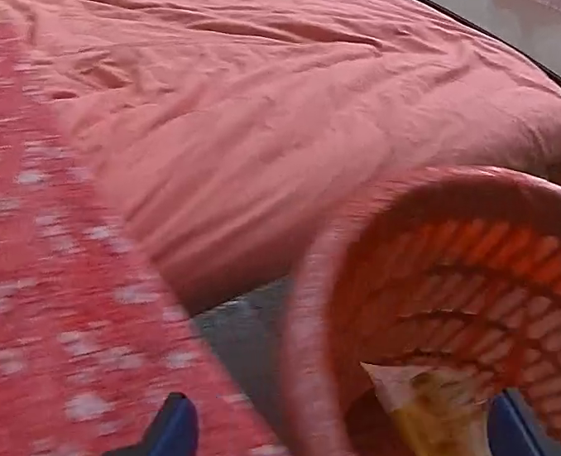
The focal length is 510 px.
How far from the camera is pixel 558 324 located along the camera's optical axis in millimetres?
319

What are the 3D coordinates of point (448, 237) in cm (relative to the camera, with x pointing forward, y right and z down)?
(30.4, 10.4, 0.5)

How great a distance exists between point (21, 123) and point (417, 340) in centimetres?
31.1

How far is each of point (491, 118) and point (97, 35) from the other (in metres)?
0.76

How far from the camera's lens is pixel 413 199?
268 millimetres

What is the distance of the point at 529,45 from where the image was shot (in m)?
2.16

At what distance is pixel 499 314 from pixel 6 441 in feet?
1.06

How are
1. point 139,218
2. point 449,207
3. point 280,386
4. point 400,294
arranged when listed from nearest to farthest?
point 280,386 → point 449,207 → point 400,294 → point 139,218

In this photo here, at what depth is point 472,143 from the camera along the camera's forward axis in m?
0.78

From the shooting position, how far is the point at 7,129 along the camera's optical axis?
0.26m

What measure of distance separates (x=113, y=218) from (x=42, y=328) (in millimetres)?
62

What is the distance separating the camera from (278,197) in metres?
0.61

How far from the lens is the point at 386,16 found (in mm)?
1134

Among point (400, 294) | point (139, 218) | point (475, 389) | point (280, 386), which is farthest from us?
point (139, 218)

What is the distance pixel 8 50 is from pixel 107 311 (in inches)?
10.40

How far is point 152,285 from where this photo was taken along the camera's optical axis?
194 millimetres

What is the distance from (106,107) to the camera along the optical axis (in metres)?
0.70

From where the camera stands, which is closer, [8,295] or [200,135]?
[8,295]

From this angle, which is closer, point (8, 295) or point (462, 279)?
point (8, 295)

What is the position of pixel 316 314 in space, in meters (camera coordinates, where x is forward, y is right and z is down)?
(0.200, 0.014, 0.034)

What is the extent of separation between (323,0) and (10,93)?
40.48 inches

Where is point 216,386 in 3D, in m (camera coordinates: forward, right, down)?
(0.166, -0.022, 0.053)

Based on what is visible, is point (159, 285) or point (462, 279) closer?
point (159, 285)
